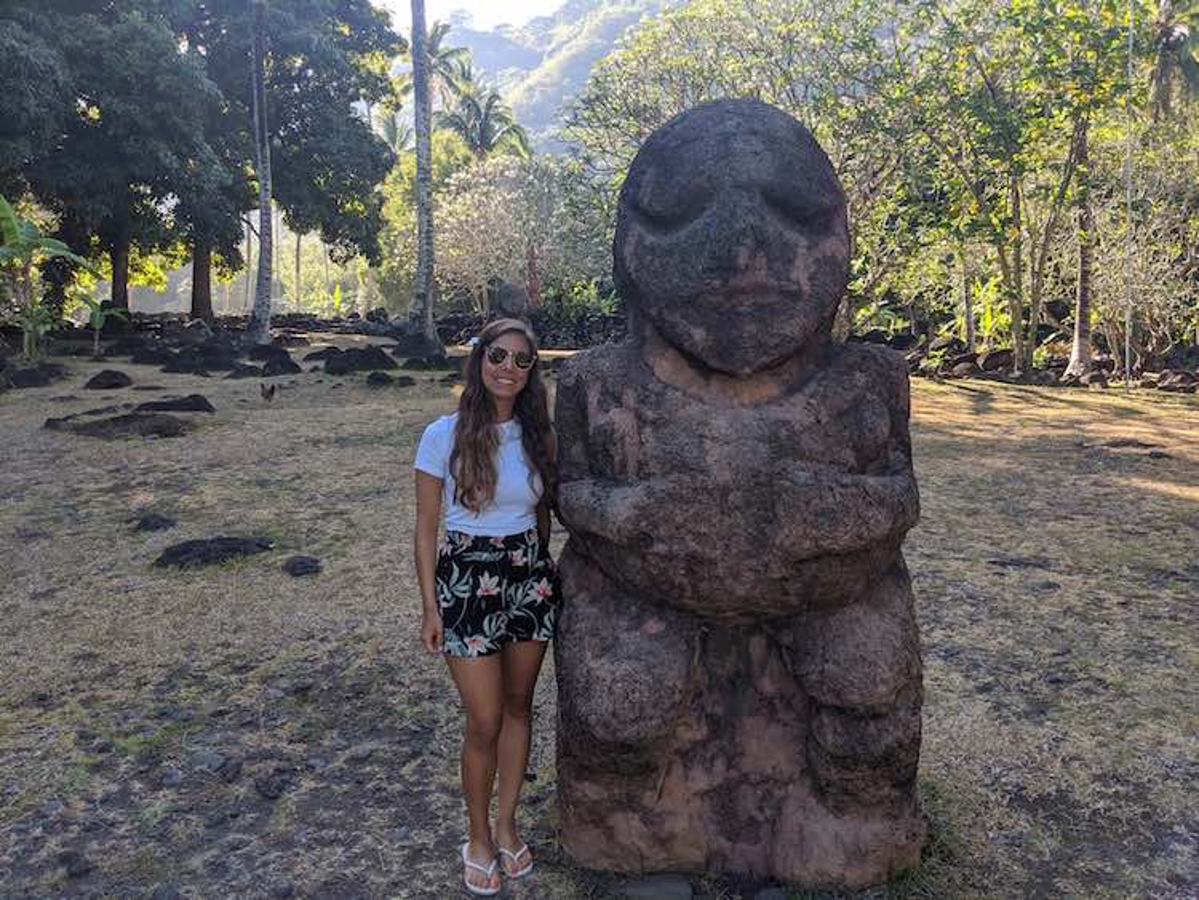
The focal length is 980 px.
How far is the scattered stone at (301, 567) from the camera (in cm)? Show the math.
Edges: (281, 568), (321, 562)
Real size ≈ 25.3 cm
Size in pixels = √((321 − 281)² + (568 − 562)²) = 40 px
Distance from the camera = focal length × real size / size in pixels = 980 × 25.3 / 40 = 619.9 cm
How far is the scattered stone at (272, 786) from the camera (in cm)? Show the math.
Edges: (253, 783), (290, 783)
Real size ≈ 13.9 cm
Size in pixels = 290 − 253 = 37 px
Distance from the camera = focal length × real size / size in pixels = 980 × 13.9 / 37 = 368.2 cm
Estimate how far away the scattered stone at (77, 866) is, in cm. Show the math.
Edges: (58, 864), (92, 864)
Real size ≈ 11.4 cm
Size in pixels = 92 − 58 = 34 px
Distance from the camera = focal length × real size / size in pixels = 980 × 11.4 / 34 = 328.6 cm
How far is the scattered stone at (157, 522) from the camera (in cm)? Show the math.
Edges: (134, 522), (176, 522)
Real size ≈ 30.8 cm
Size in pixels = 176 − 134 = 42 px
Distance from the camera = focal length × real size / size in pixels = 980 × 30.8 / 42 = 718.7 cm
